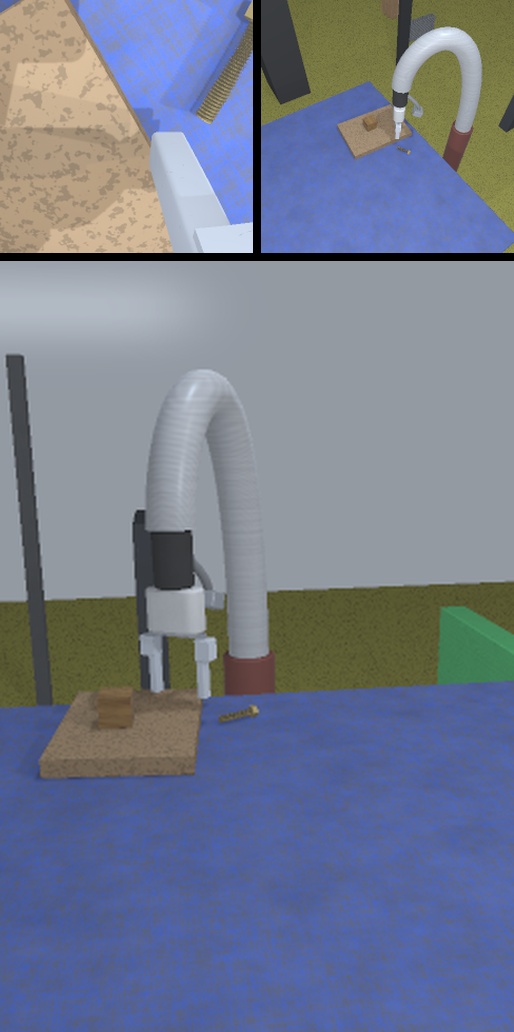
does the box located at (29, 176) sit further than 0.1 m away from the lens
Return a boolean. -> true
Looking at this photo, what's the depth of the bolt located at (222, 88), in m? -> The distance between the lens and the bolt located at (222, 88) is 0.151 m.
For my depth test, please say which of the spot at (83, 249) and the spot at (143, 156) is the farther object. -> Comparing the spot at (83, 249) with the spot at (143, 156), the object at greater depth is the spot at (83, 249).
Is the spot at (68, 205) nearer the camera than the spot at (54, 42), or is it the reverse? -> Of the two, the spot at (68, 205) and the spot at (54, 42), the one nearest the camera is the spot at (54, 42).
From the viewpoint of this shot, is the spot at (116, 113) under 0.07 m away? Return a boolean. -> false
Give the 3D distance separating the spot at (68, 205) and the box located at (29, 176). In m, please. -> Measured point to point, the spot at (68, 205) and the box located at (29, 176) are 0.023 m apart.
